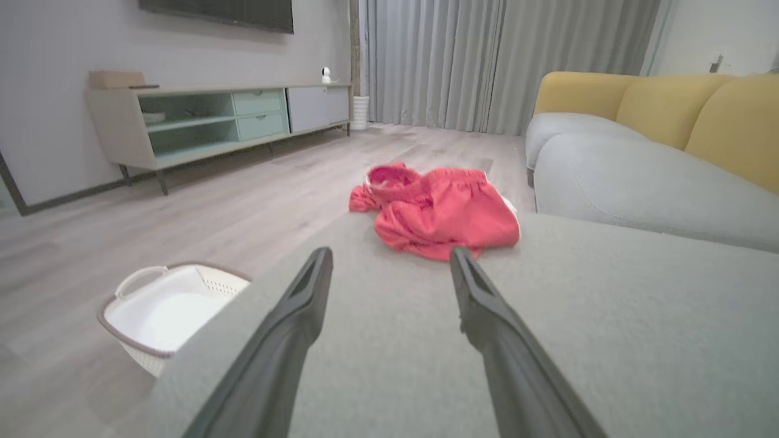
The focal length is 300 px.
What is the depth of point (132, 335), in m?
0.589
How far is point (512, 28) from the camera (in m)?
3.092
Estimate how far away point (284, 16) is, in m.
2.270
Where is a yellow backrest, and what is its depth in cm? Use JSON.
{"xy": [664, 101], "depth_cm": 159.1}
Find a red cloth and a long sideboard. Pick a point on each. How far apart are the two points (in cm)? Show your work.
Red cloth: at (445, 208), depth ≈ 34.9 cm
Long sideboard: at (223, 120), depth ≈ 182.5 cm
Gap in the image plane ≈ 129.6 cm
Depth gap = 182.5 - 34.9 = 147.6 cm
Total distance = √(gap in the image plane² + depth gap²) = √(129.6² + 147.6²) = 196.4 cm
